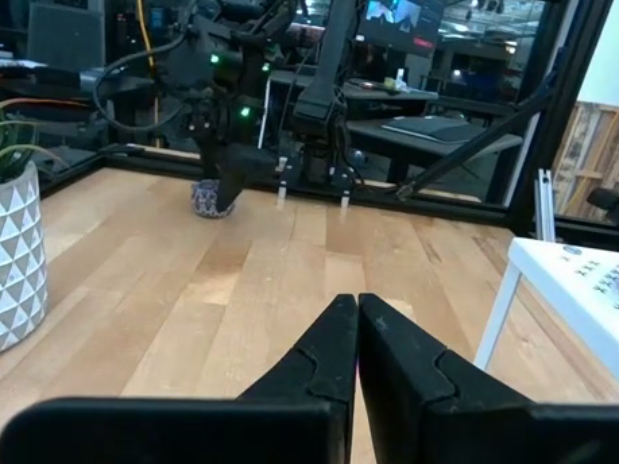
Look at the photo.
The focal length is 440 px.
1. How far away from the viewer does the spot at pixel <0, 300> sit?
Looks like 30.6 centimetres.
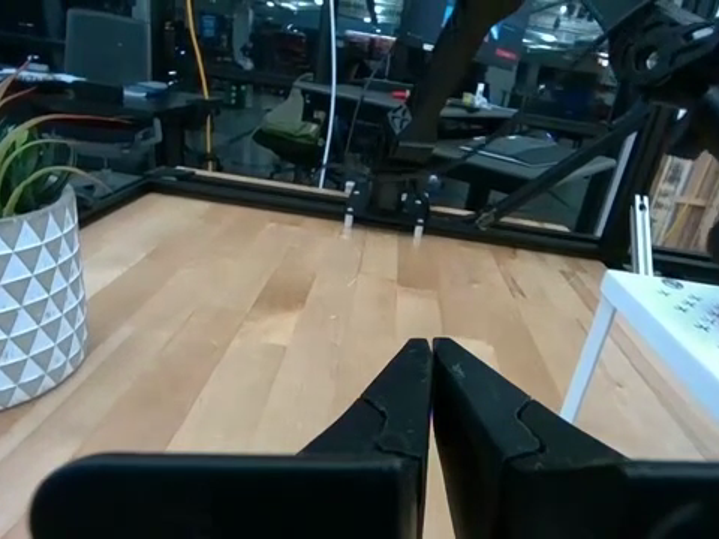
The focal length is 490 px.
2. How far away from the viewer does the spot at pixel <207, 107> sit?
Looks like 233.0 centimetres.
